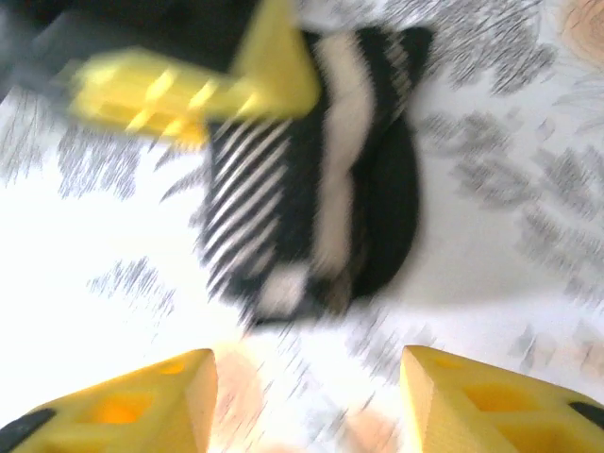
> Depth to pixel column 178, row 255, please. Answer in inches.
6.5 in
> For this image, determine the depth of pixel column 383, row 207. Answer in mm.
129 mm
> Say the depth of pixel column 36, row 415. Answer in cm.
6.3 cm
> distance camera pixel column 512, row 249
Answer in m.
0.118 m
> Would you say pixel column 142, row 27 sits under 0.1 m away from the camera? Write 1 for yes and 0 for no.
1
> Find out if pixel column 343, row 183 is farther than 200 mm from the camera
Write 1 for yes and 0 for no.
0
